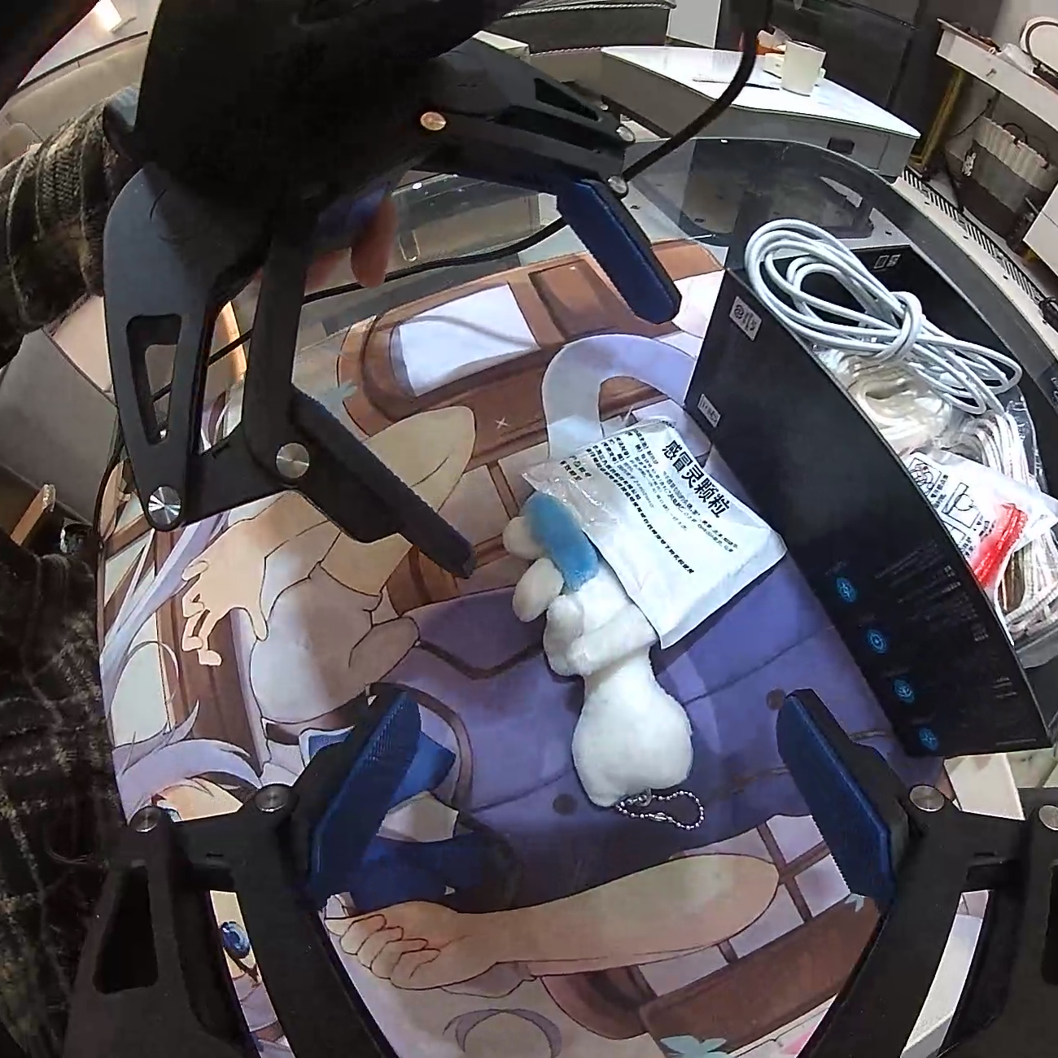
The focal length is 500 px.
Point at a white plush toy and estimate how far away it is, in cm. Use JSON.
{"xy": [631, 747], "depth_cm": 13.8}
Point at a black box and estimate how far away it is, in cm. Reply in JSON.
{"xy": [875, 553], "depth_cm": 13.3}
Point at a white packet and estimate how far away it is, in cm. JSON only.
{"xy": [680, 541], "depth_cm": 16.2}
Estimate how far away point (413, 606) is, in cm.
17.2
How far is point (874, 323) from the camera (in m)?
0.132
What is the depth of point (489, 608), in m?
0.173
